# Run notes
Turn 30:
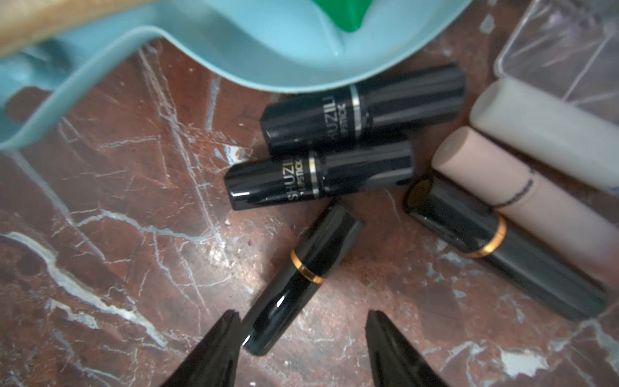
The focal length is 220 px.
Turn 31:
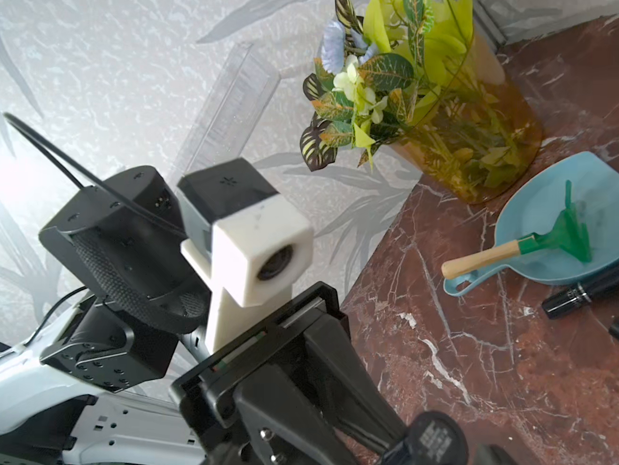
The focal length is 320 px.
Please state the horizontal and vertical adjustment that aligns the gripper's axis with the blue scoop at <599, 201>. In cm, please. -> right: 25; up: 0
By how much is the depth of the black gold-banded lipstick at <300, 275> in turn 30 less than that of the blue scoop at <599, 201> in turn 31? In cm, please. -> 24
